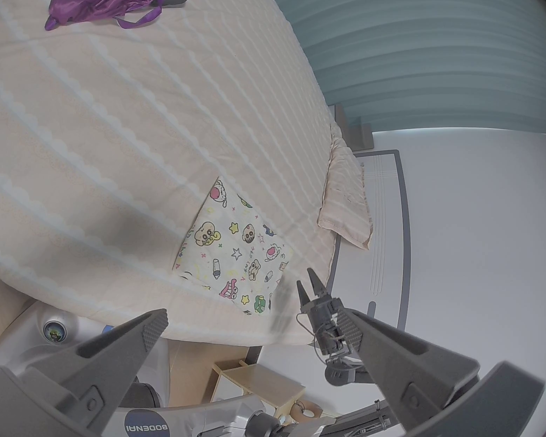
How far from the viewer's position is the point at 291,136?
63.5 centimetres

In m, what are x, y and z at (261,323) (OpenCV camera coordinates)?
(-0.027, 0.304, 0.481)

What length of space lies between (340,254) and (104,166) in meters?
1.155

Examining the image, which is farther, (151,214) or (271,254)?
(271,254)

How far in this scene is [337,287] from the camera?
38.99 inches

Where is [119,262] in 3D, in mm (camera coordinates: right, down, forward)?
(-209, 60, 193)

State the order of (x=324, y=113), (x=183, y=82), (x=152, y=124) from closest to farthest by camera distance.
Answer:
(x=152, y=124) → (x=183, y=82) → (x=324, y=113)

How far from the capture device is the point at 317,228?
2.773ft

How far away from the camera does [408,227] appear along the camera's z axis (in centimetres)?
98.1

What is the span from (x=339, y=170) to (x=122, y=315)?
3.582ft

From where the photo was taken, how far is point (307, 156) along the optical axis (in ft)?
2.498

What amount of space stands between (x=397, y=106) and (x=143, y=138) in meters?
1.853

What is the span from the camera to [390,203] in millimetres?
1118

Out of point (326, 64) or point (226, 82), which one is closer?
point (226, 82)

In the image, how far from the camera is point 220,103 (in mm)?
352

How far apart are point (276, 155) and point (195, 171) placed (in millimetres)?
299

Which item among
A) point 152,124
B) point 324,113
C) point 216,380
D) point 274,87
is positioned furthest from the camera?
point 324,113

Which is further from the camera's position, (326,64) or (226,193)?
(326,64)

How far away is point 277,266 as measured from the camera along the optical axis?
1.539 feet

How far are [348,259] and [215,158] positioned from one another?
979mm

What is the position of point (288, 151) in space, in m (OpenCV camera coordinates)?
(0.056, -0.230, 0.610)

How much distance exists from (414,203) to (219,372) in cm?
154.6

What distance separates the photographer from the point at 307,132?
786 millimetres
